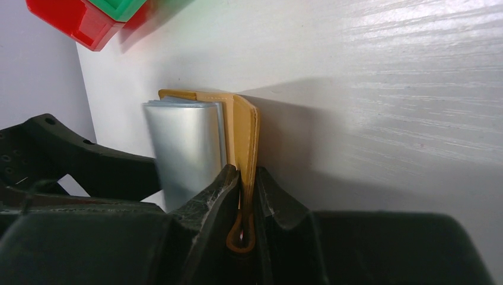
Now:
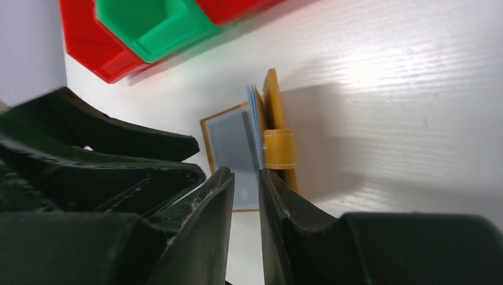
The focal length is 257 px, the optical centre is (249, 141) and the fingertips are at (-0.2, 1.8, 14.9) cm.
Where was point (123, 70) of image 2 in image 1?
[100, 33]
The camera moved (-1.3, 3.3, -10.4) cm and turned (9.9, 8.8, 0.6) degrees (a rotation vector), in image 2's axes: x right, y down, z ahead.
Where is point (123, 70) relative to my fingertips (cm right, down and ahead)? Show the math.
In image 1: (100, 33)
Lens distortion: small
With the camera's turn undone = (100, 33) rotated by (-9.9, -8.8, -0.6) degrees = (52, 76)
Disparity in x = 52 - 123 = -71 px
Pixels from centre = 52 - 249 = -197 px
Depth = (focal length × move right - pixels from centre × move ahead) / disparity = (257 × (-1.3) - (-197) × (-10.4)) / (-71) = (-334.1 - 2048.8) / (-71) = -2382.9 / (-71) = 33.6 cm
Right of the camera ≈ -16.6 cm
Down from the camera ≈ -9.3 cm
Offset = (right, down, depth) - fingertips = (-16.6, -9.3, 33.6) - (-0.2, 1.8, 14.9) = (-16.4, -11.1, 18.7) cm
Between the fingers? no
